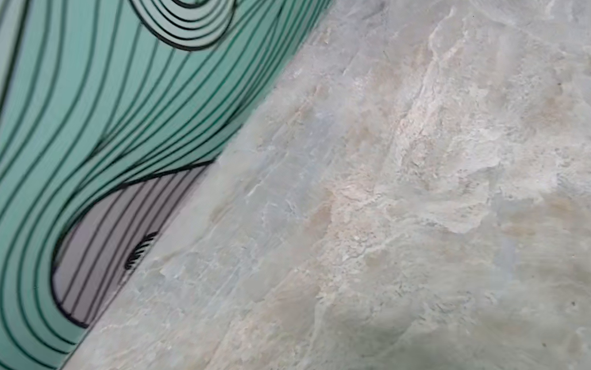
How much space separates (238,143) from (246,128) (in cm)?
1.6

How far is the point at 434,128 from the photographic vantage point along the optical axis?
265 millimetres

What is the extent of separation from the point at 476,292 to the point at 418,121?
0.130m

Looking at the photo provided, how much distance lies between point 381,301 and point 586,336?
101 millimetres

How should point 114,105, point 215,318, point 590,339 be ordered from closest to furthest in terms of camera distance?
point 590,339, point 215,318, point 114,105

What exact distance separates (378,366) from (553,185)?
14.3 cm

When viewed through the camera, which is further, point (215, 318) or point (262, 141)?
point (262, 141)

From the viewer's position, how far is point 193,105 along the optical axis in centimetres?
36.1

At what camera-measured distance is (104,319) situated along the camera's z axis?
0.257 metres

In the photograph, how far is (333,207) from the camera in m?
0.252

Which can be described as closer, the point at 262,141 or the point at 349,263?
the point at 349,263

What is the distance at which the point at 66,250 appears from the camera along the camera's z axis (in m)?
0.298

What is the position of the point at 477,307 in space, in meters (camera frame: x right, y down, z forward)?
(0.094, 0.059, 0.182)

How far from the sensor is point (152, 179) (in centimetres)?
34.1

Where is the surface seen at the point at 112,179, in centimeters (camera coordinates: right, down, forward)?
(-12.9, -0.1, 31.5)

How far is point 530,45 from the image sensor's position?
0.284 metres

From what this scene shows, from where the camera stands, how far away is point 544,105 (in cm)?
24.5

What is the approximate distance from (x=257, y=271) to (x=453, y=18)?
26.4 cm

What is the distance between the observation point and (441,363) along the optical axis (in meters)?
0.172

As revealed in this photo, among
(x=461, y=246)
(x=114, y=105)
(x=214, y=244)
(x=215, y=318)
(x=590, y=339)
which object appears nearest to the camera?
(x=590, y=339)

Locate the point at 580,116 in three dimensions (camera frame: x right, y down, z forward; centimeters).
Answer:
(18.8, -4.3, 23.0)

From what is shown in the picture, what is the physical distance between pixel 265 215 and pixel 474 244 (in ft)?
0.442

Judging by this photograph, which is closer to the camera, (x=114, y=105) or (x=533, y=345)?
(x=533, y=345)
